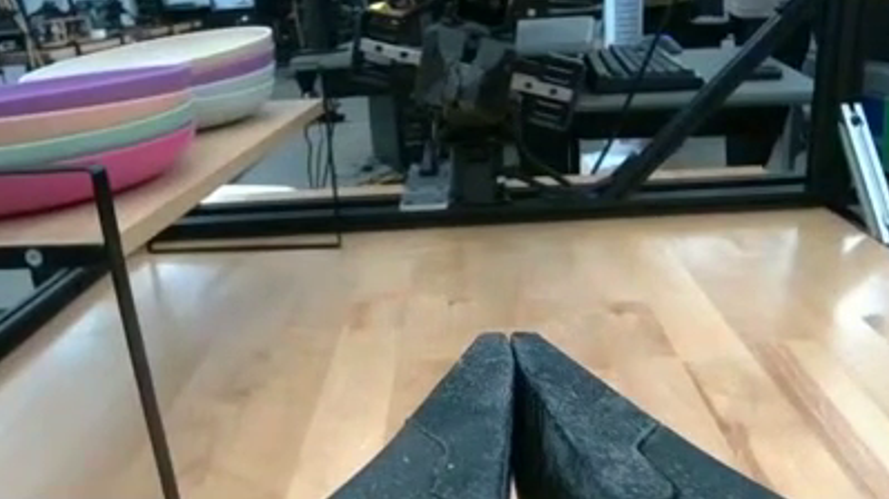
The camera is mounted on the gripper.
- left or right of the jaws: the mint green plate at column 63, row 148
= left
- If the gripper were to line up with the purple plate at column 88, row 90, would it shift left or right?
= left
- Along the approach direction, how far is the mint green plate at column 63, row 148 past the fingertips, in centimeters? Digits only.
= 24
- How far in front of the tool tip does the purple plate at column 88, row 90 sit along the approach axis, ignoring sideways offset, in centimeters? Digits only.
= 25
